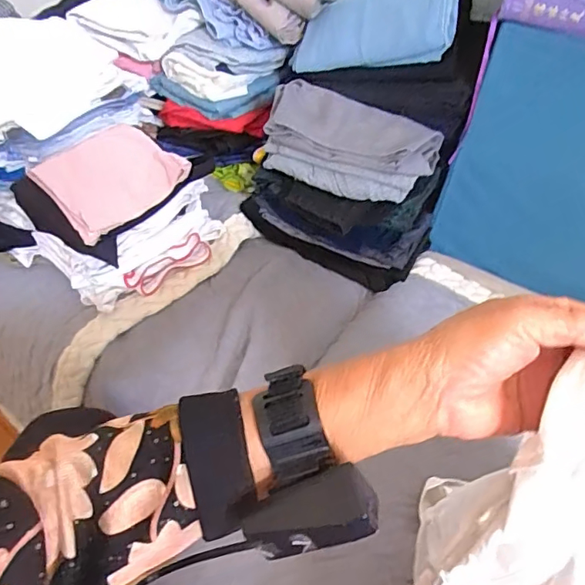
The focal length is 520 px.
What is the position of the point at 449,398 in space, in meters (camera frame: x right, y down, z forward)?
(0.085, 0.058, 0.279)

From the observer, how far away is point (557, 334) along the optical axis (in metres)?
0.28

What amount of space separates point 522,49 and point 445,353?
584 mm

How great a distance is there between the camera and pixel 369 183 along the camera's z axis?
2.311 feet

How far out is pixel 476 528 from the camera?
0.981 ft

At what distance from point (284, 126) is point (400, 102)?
194mm

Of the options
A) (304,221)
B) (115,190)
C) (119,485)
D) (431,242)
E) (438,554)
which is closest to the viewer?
(119,485)

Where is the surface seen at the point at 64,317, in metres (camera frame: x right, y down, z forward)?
(-0.311, 0.034, 0.701)

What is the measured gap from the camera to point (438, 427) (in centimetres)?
28.6

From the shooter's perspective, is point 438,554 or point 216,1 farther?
point 216,1

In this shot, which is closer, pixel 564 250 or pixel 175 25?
pixel 564 250

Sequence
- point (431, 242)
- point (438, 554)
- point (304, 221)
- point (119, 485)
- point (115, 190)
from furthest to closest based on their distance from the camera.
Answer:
point (431, 242) > point (304, 221) > point (115, 190) > point (438, 554) > point (119, 485)

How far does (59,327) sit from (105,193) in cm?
19.0

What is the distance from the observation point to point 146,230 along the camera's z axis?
72.9 centimetres

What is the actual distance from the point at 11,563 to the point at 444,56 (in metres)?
0.77

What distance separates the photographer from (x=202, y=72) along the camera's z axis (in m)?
0.87

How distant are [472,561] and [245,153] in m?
0.74

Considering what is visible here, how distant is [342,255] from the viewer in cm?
77.5

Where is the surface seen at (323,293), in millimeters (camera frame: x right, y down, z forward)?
(45, 1, 748)

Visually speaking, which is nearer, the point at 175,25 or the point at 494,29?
the point at 494,29

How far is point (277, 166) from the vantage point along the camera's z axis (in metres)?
0.77

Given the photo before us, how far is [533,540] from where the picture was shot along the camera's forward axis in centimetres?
28.9

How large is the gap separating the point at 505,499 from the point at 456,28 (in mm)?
668
